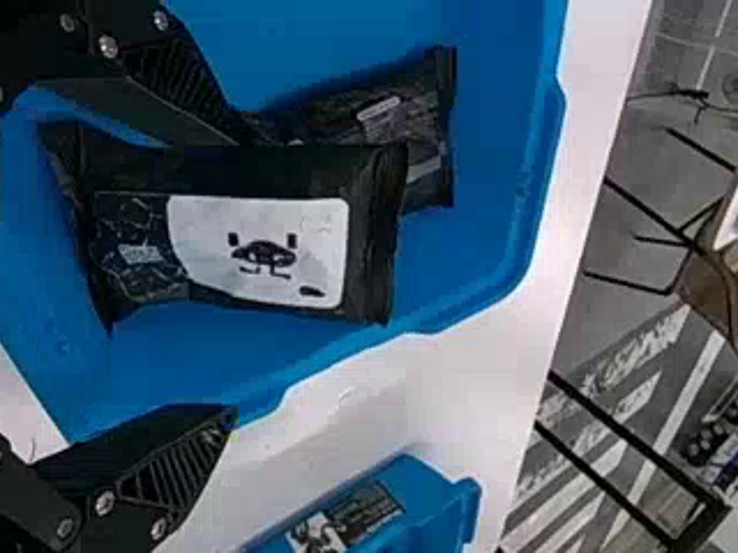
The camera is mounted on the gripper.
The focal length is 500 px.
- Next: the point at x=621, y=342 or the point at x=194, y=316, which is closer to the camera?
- The point at x=194, y=316
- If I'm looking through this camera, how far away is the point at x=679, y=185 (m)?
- 2.30 m
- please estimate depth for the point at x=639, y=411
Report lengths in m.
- 4.03 m
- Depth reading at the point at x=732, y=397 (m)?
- 6.84 m
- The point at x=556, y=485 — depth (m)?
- 3.64 m
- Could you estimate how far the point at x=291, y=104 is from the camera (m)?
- 0.24 m
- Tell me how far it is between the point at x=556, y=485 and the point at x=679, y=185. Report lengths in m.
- 2.44 m
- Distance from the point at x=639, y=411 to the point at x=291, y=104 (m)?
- 4.62 m
